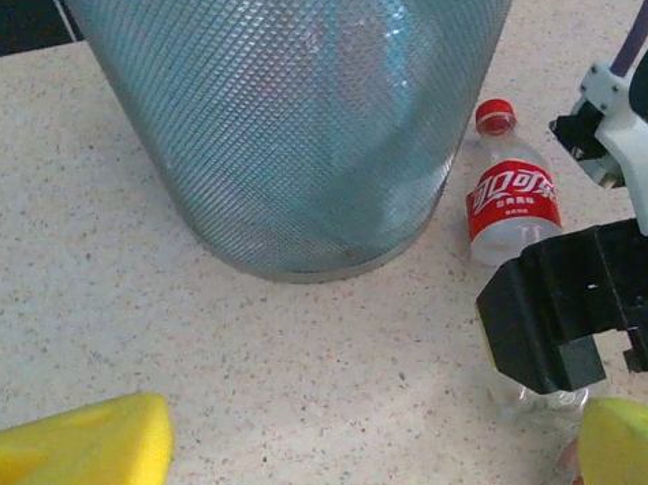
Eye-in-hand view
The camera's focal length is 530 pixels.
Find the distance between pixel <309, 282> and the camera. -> 36.8 cm
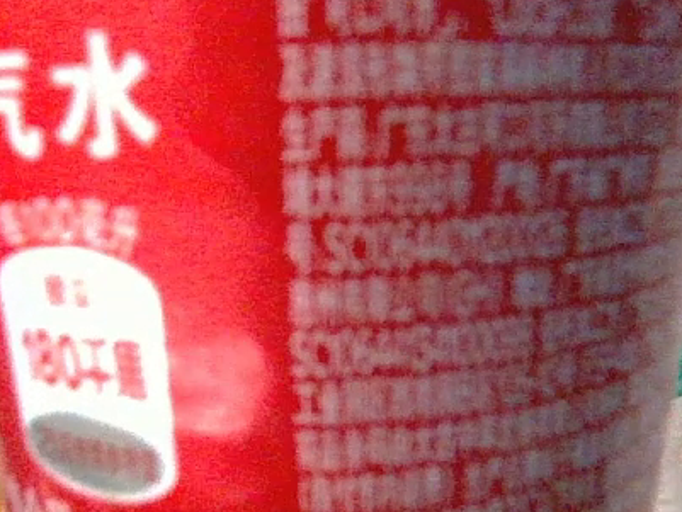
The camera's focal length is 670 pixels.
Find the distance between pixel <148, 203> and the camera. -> 5.3 cm
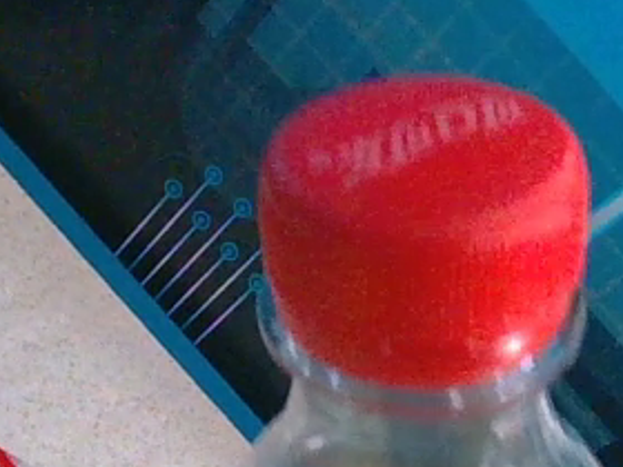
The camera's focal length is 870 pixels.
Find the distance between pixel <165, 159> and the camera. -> 75.4 cm
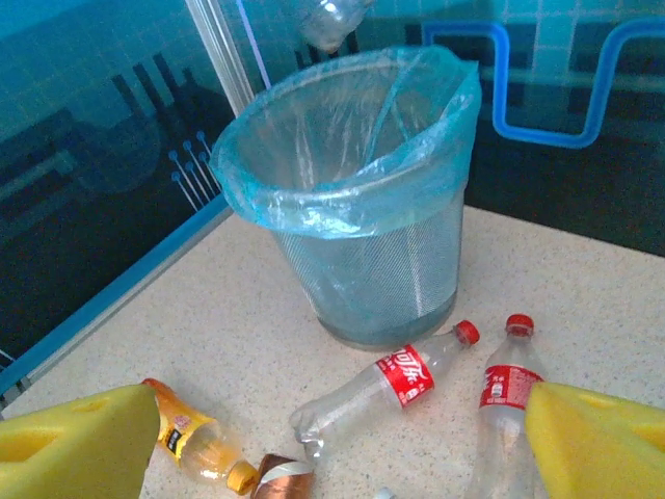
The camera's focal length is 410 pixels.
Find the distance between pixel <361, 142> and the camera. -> 54.8 cm
